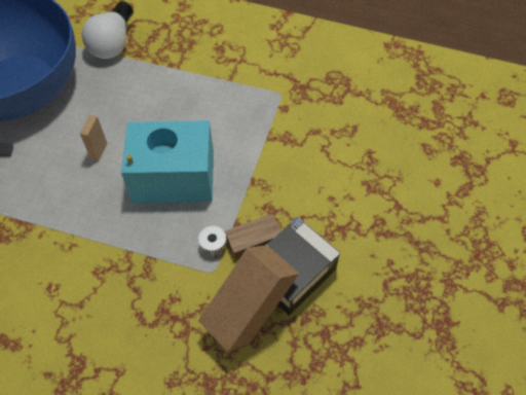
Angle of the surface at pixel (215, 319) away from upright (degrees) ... 50
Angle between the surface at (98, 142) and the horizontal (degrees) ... 90
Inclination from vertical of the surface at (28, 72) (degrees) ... 90
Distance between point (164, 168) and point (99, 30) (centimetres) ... 25
